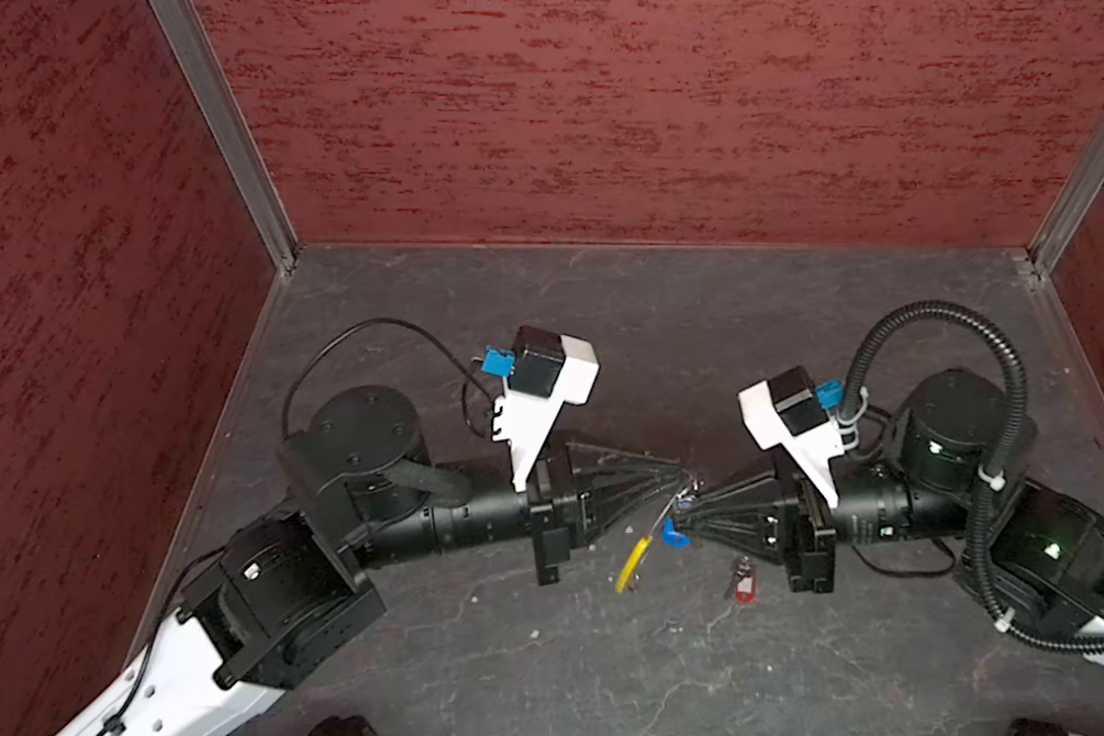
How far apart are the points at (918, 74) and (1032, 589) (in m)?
0.744
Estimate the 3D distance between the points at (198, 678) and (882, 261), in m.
1.060
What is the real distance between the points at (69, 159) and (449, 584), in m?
0.594
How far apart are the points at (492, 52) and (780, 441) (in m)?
0.712
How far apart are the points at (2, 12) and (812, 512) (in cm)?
81.0
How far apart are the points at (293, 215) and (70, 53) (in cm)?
45.2
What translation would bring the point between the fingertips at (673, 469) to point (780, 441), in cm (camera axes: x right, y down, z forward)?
6.5, -2.3, -2.7
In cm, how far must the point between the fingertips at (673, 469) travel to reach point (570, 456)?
7.6
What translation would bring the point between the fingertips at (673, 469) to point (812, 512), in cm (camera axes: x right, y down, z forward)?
9.0, 2.7, -0.7
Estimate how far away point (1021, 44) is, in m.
1.001
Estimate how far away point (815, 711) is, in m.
0.823
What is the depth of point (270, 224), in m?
1.211
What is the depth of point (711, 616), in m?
0.880
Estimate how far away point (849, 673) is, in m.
0.842
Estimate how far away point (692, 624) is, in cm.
87.6
